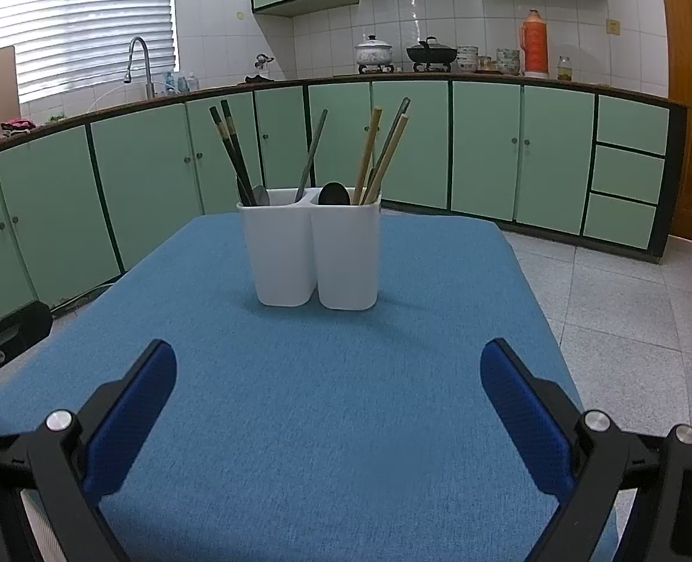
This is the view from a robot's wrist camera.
I'm trying to tell which is farther from the camera, the point at (543, 227) or the point at (272, 436). Answer in a sentence.
Answer: The more distant is the point at (543, 227).
The point at (479, 181) is how far from the camera? Answer in a sentence.
Answer: I'd say 1.77m.
From where this photo was taken, how far away is the point at (489, 61)? Tell me briefly.
Answer: About 1.58m from the camera.
Next, the distance between the point at (543, 227) and the point at (272, 436). Answer in a sentence.
Answer: I'd say 1.79m.
What distance separates the point at (356, 524) from the camera? Tell me briefly.
Answer: Somewhere near 0.21m.
I want to know how far the point at (65, 235) is from the camera. Answer in a sentence.
Answer: Its depth is about 1.20m.
